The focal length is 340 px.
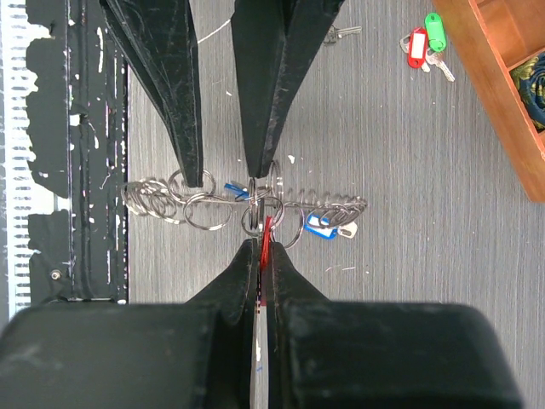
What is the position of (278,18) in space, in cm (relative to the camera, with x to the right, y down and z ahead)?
(0.3, -5.8, 10.2)

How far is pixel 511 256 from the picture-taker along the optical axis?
445mm

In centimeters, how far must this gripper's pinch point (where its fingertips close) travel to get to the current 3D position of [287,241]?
26.3

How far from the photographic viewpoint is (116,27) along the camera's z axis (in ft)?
0.414

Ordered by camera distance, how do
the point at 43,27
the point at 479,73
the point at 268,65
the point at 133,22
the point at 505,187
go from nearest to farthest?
the point at 133,22
the point at 268,65
the point at 43,27
the point at 479,73
the point at 505,187

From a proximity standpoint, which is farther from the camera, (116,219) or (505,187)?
(505,187)

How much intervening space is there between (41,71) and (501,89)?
53.0 centimetres

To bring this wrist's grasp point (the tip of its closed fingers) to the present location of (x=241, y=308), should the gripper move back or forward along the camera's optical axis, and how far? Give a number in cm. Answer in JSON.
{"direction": "back", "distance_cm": 7.2}

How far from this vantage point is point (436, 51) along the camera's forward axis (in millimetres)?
417

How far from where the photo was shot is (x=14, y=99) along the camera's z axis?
0.366 m

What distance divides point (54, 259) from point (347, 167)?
0.360 m

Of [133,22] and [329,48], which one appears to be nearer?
[133,22]

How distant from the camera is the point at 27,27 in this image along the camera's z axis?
36.4cm

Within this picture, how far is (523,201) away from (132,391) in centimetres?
54.6

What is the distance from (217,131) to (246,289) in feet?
1.072

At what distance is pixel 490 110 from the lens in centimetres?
42.5

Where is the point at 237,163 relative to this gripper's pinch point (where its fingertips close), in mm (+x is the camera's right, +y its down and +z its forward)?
(-34, -72, 250)

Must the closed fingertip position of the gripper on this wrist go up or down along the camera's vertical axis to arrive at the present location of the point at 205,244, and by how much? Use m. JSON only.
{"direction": "down", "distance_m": 0.025}

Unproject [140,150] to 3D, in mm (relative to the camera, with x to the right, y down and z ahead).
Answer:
(-148, -67, 385)

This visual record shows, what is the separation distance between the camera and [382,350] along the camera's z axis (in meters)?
0.032

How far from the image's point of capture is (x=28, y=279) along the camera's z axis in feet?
1.231

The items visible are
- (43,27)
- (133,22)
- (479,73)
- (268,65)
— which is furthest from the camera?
(479,73)

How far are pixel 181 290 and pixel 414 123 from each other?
0.355m

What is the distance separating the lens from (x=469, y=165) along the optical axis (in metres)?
0.433

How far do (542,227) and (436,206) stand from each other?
0.158 metres

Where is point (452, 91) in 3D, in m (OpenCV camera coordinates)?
(0.238, -0.150, 0.426)
